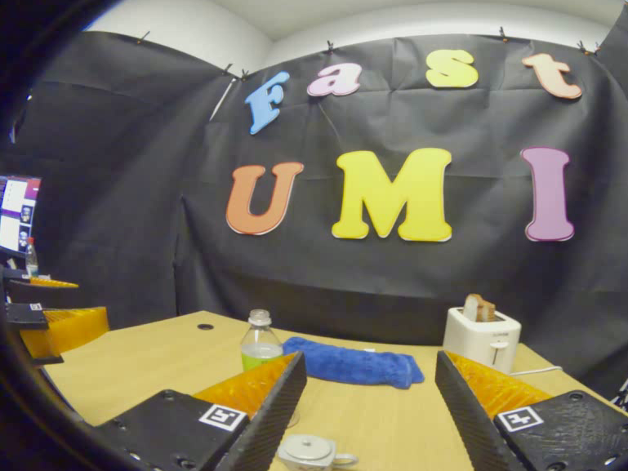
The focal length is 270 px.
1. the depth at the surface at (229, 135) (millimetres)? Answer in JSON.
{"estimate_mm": 1147}
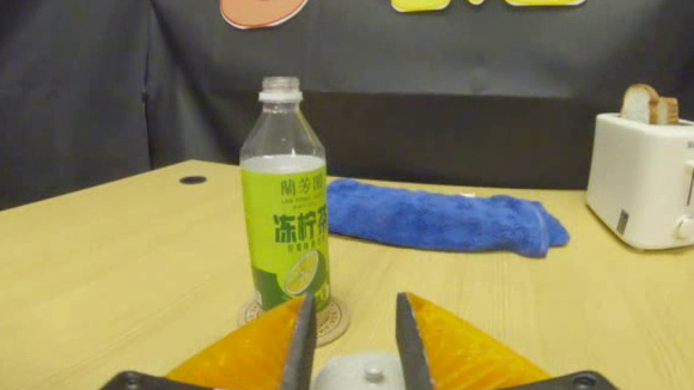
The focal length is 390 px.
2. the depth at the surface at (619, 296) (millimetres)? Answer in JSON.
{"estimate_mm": 298}
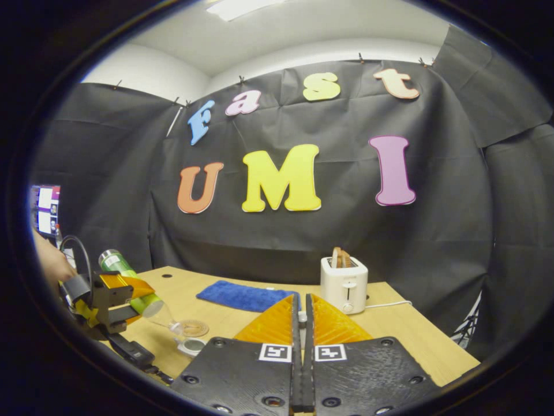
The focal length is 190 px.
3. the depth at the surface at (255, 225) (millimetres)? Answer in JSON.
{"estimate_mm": 808}
